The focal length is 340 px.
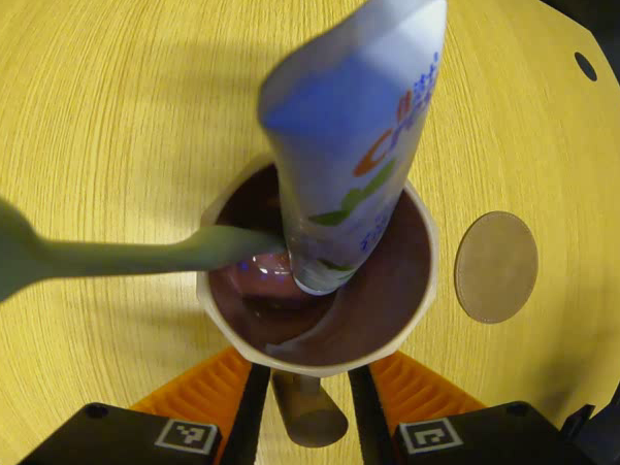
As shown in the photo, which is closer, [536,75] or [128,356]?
[128,356]

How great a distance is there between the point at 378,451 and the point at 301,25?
0.357m

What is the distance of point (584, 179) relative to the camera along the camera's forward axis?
0.353m

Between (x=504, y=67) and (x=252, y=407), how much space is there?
1.540ft

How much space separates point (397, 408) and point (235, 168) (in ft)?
0.735

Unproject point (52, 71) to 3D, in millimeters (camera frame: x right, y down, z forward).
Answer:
(-256, -172, 211)

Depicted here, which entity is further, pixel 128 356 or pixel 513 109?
pixel 513 109

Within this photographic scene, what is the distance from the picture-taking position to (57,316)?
0.214 meters

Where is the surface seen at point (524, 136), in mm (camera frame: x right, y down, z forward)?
(260, -127, 322)

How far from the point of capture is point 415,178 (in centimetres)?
28.0

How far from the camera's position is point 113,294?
0.229m

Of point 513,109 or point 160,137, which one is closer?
point 160,137

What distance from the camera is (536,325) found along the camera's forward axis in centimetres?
31.7

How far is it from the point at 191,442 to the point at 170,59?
31.2cm

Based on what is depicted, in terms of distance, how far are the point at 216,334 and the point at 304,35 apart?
31.6 centimetres

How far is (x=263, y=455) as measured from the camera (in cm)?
24.7

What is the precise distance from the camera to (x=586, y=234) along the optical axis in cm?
34.9

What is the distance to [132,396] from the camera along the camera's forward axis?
0.226 meters

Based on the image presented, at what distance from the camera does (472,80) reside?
1.002 ft

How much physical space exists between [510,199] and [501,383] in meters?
0.244

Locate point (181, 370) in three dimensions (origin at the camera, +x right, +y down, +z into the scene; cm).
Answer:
(-10.7, 13.2, 23.8)
